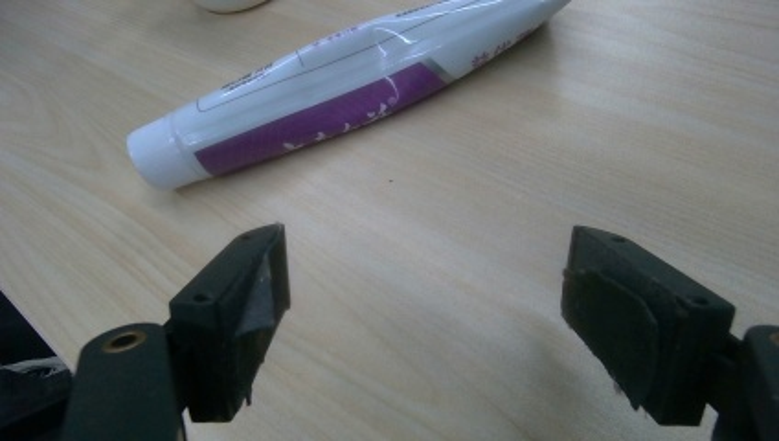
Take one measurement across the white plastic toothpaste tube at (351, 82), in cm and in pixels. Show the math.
Real size ≈ 3.7 cm
Edges: (332, 35), (367, 122)
Apparent size = sqrt((367 - 332)^2 + (122 - 35)^2) = 94 px
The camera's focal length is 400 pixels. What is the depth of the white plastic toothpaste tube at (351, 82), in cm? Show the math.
Distance from the camera = focal length * real size / apparent size = 400 * 3.7 / 94 = 15.7 cm
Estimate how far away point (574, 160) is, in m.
0.153
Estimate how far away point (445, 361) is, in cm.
12.6
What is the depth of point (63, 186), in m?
0.193
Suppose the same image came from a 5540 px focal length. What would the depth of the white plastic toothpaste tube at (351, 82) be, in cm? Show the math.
Distance from the camera = focal length * real size / apparent size = 5540 * 3.7 / 94 = 218.1 cm
